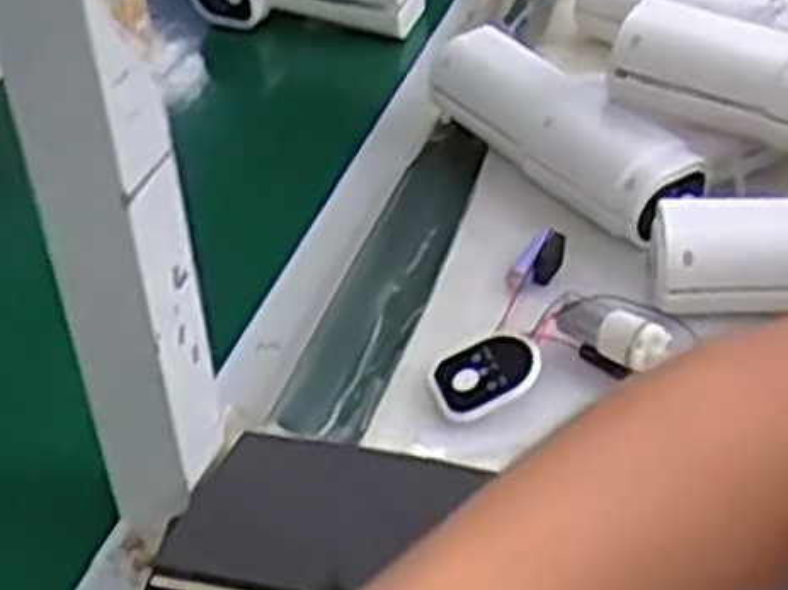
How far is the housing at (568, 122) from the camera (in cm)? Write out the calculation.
Edges: (447, 41), (660, 200)
True size ~ 17.5 cm
Apparent size = sqrt((660 - 447)**2 + (200 - 41)**2) = 266 px
Focal length ~ 1270 px
Depth = focal length * true size / apparent size = 1270 * 17.5 / 266 = 83.6 cm
